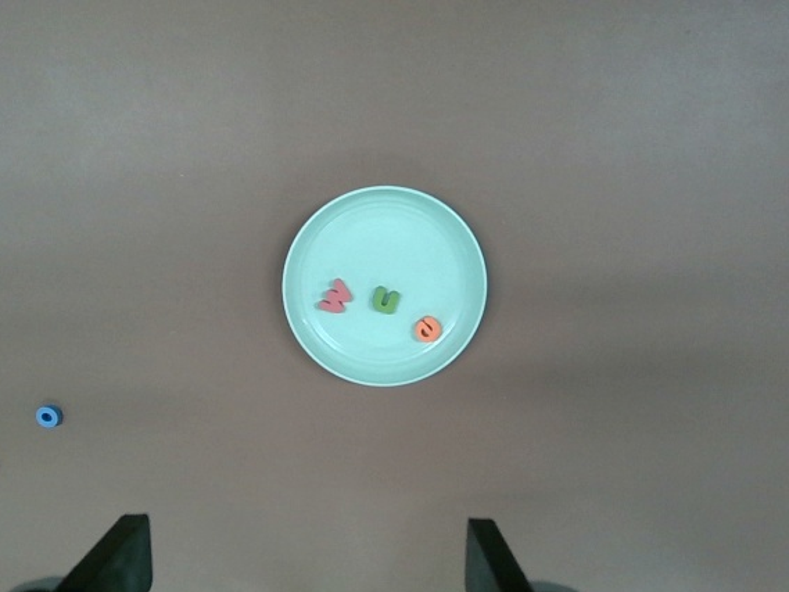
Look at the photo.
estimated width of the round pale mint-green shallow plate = 19.7 cm.
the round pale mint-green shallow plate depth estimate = 52.8 cm.
